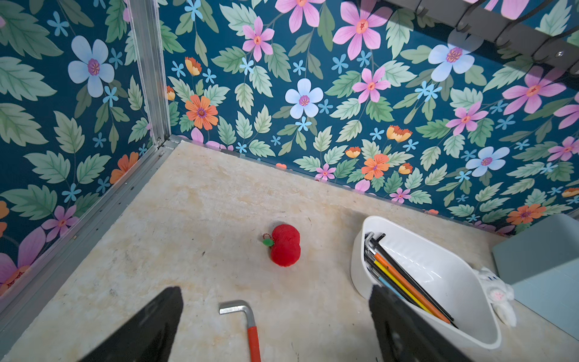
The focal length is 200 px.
point-to-point distance the spot at 329,98–the spot at 198,76 (centimetres) ... 31.2
the spot at 238,130 to the spot at 245,110 dist (centimetres) ... 5.9
distance from camera to the spot at 238,130 (centimetres) ... 55.1
the spot at 140,172 depth (from camera) (centimetres) ... 48.5
the spot at 380,206 z distance from camera (centimetres) ... 58.9
